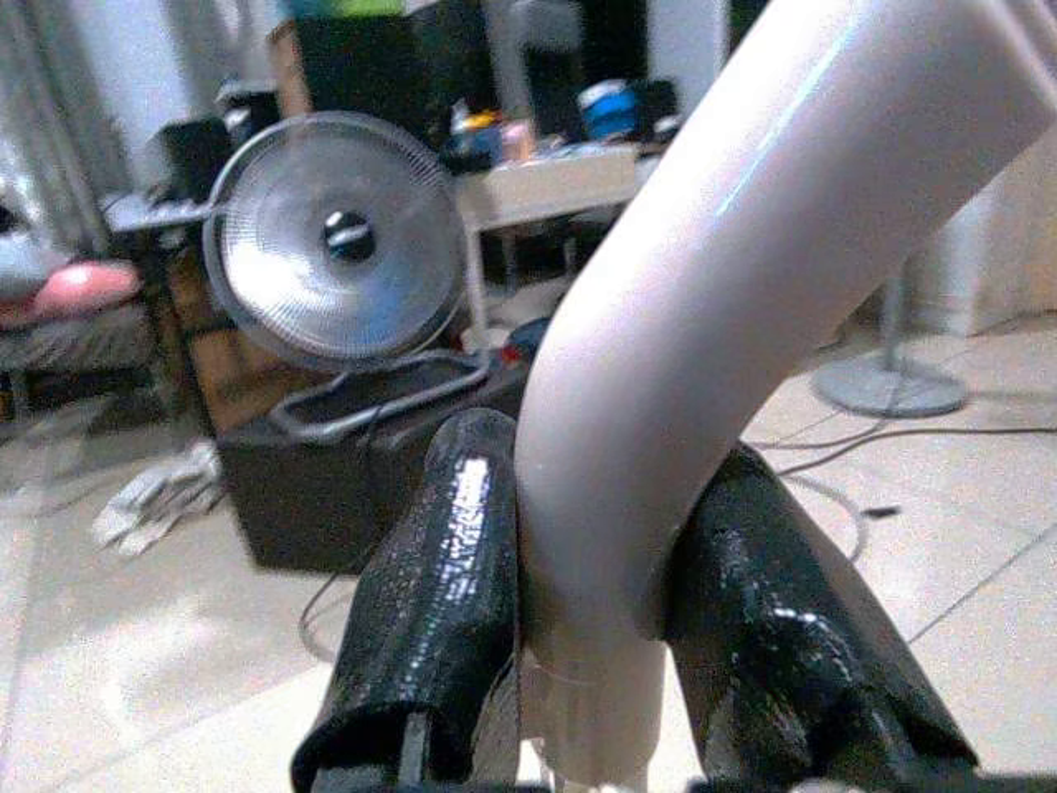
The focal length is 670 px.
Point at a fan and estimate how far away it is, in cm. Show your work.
Position in the image: (332, 235)
Edge pixels: (287, 121), (398, 411)
Apparent span = sqrt((398 - 287)**2 + (411 - 121)**2) = 311 px
Real span ~ 49.2 cm
Distance = focal length * real span / apparent span = 670 * 49.2 / 311 = 106.0 cm
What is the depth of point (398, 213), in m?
1.122
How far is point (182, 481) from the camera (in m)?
1.399
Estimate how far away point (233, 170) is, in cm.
102.6
